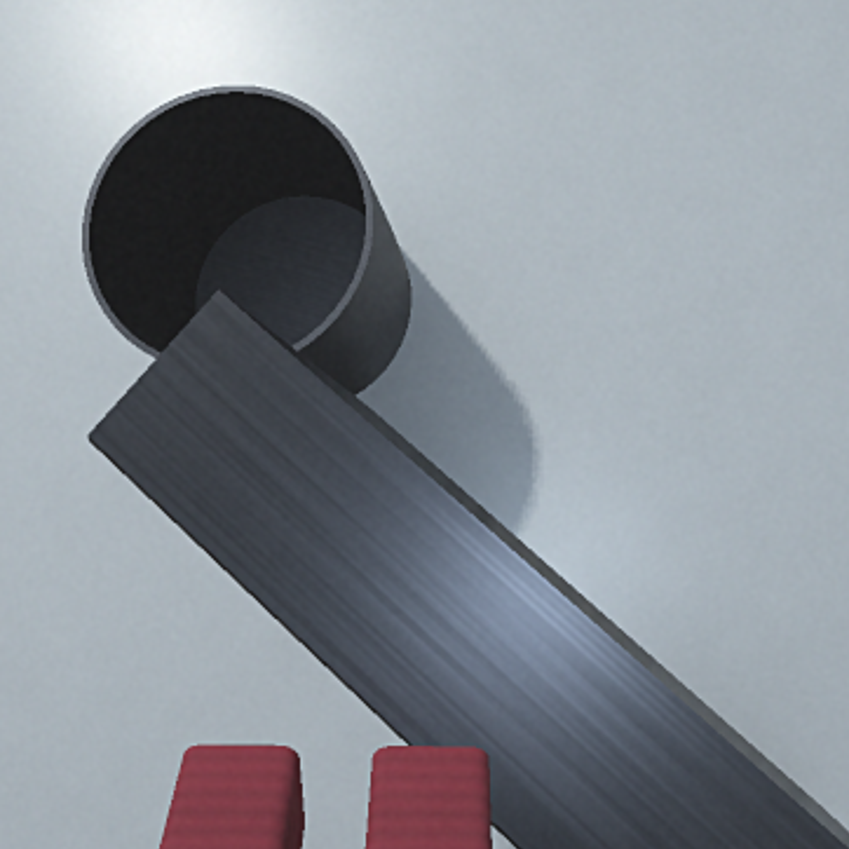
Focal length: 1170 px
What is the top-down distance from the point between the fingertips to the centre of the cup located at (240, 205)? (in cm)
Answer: 9
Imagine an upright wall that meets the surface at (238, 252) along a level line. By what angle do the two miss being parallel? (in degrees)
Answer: 90
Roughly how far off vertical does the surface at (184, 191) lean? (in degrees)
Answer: 1
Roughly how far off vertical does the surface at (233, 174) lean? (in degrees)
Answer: 1
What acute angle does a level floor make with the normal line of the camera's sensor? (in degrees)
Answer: 81
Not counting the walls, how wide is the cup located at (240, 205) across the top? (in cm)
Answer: 5
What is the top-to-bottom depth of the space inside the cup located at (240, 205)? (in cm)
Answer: 6
